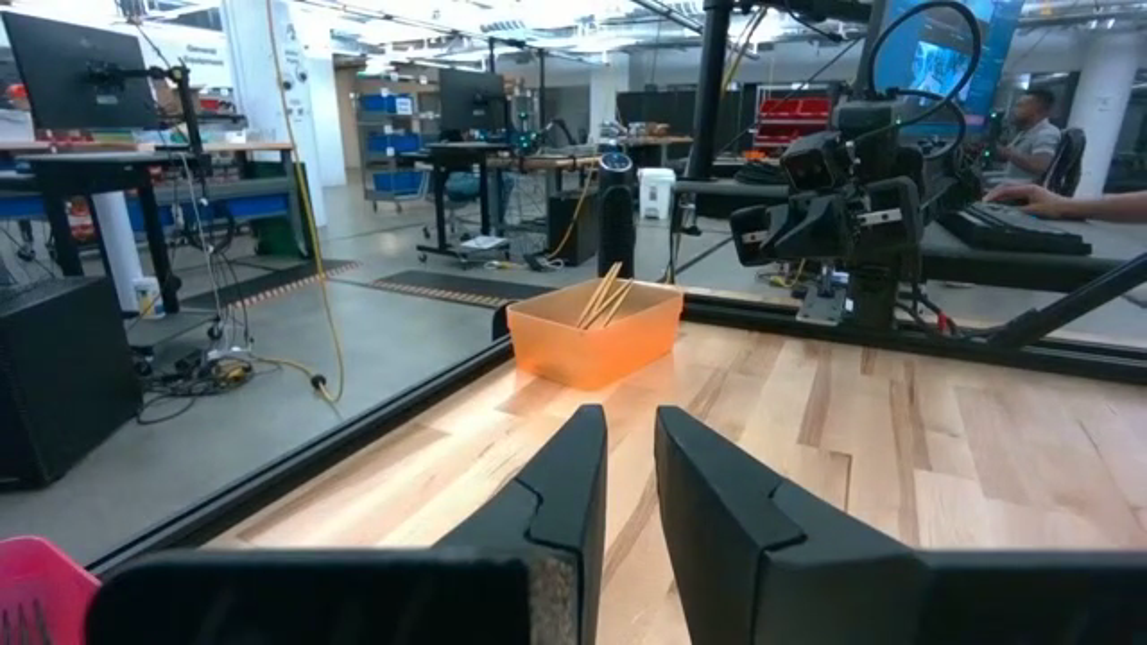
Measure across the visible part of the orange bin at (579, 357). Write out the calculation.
Physical size: about 19.7 cm
Edge pixels: (516, 356), (682, 309)
Size in the image = sqrt((682 - 516)^2 + (356 - 309)^2) = 173 px
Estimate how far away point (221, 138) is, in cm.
407.6
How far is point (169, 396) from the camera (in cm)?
249.5
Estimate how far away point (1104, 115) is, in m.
4.22
